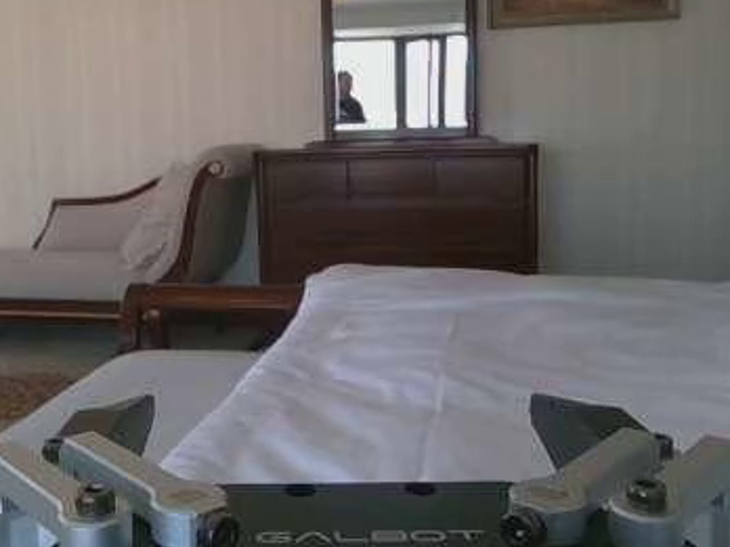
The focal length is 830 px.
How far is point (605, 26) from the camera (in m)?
3.55
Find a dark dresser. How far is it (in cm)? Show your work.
Pixel: (401, 202)
Opposite edges: (259, 214), (538, 202)
Span in pixels = sqrt((538 - 259)^2 + (214 - 202)^2) = 279 px
Physical span: about 113.1 cm
Depth = focal length * physical span / span in pixels = 830 * 113.1 / 279 = 336.5 cm
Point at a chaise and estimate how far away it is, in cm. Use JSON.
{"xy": [177, 227], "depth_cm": 331.4}
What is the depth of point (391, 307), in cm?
151.3
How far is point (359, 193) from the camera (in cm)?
338.5
